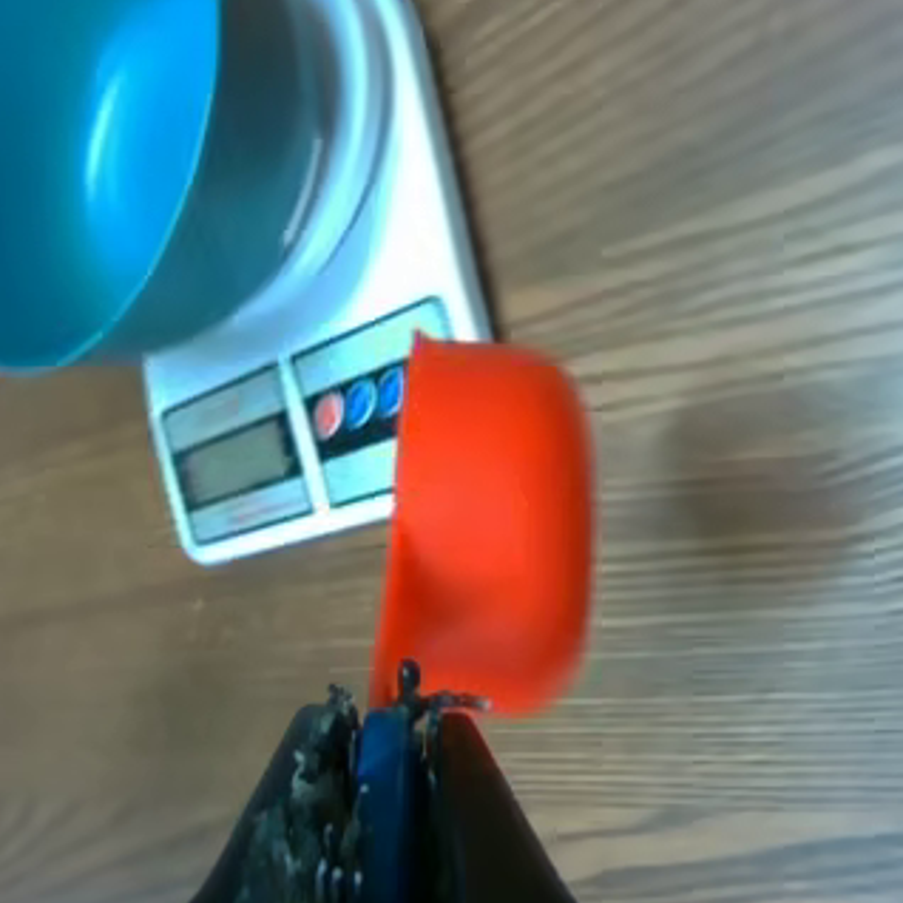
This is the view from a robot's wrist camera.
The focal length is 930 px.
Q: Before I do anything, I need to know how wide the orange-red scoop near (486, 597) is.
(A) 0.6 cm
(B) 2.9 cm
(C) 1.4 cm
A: (B) 2.9 cm
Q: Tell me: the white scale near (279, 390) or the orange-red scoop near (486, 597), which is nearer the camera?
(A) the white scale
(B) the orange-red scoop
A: (B) the orange-red scoop
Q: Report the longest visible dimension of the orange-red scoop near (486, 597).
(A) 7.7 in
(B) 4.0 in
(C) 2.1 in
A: (C) 2.1 in
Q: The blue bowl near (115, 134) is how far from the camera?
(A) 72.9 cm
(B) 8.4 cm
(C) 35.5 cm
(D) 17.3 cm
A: (C) 35.5 cm
